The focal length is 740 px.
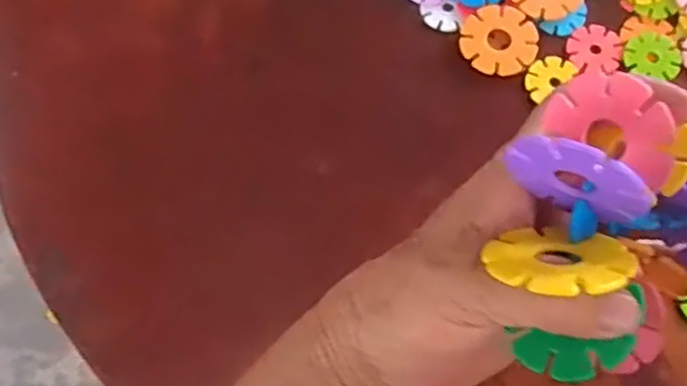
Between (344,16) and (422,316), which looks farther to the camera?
(344,16)

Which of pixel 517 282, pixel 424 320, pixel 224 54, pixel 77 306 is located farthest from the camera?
pixel 224 54

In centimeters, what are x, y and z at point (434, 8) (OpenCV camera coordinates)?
(5.2, -10.6, 41.9)

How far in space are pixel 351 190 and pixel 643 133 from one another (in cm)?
19.5

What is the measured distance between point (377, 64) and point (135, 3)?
142mm

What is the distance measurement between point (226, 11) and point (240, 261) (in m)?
0.146

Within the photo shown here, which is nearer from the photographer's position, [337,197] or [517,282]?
[517,282]

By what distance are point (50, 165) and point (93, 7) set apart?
0.319ft

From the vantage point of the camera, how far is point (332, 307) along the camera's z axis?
0.257 m

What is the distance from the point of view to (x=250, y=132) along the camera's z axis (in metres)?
0.400

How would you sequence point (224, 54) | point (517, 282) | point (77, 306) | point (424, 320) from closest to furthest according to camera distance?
1. point (517, 282)
2. point (424, 320)
3. point (77, 306)
4. point (224, 54)

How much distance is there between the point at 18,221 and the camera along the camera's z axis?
1.299 feet

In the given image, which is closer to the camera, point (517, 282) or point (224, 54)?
point (517, 282)

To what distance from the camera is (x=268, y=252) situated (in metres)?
0.382

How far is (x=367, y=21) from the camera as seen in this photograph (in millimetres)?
422

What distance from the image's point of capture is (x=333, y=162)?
15.63 inches

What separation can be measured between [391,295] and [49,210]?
0.747 feet

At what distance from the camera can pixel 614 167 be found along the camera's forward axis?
0.201m

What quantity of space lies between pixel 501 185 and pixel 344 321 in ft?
0.225

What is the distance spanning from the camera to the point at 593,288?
0.198 m

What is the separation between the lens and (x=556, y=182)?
21.9cm

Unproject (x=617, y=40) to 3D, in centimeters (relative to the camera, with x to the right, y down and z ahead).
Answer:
(15.5, -8.6, 40.3)

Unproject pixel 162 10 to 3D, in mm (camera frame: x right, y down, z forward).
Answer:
(-102, -104, 428)
